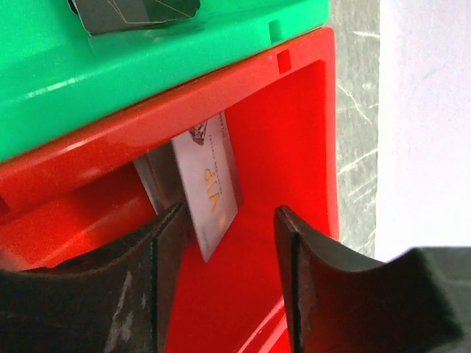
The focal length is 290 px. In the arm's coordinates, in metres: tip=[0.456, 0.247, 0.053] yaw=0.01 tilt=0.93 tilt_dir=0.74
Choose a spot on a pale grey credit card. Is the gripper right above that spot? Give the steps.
Pale grey credit card: at (210, 191)
Going straight down, the gripper lands at: (201, 192)
Gap right in the image ~ 0.007 m
Gap up in the image ~ -0.002 m
Image right, in the arm's axes = (cos(yaw), sin(yaw)) = (cos(0.01), sin(0.01)) = (1.000, 0.010)
Image up, in the arm's axes = (-sin(yaw), cos(yaw)) = (-0.010, 1.000)
Move = gap right * image right + gap up * image up = 0.007 * (1.000, 0.010) + (-0.002) * (-0.010, 1.000) = (0.007, -0.002) m
Target = tip + move = (0.456, 0.247) + (0.007, -0.002) = (0.463, 0.245) m
Distance to move = sqrt(0.007**2 + (-0.002)**2) = 0.007 m
Lined up (within 0.02 m)? 0.007 < 0.02, so yes
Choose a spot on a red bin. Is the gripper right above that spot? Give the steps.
Red bin: at (309, 147)
Going straight down, the gripper lands at: (201, 192)
Gap right in the image ~ 0.031 m
Gap up in the image ~ 0.030 m
Image right, in the arm's axes = (cos(yaw), sin(yaw)) = (cos(0.01), sin(0.01)) = (1.000, 0.010)
Image up, in the arm's axes = (-sin(yaw), cos(yaw)) = (-0.010, 1.000)
Move = gap right * image right + gap up * image up = 0.031 * (1.000, 0.010) + 0.030 * (-0.010, 1.000) = (0.031, 0.030) m
Target = tip + move = (0.456, 0.247) + (0.031, 0.030) = (0.487, 0.277) m
Distance to move = sqrt(0.031**2 + 0.030**2) = 0.043 m
Lined up (within 0.02 m)? 0.043 >= 0.02, so no
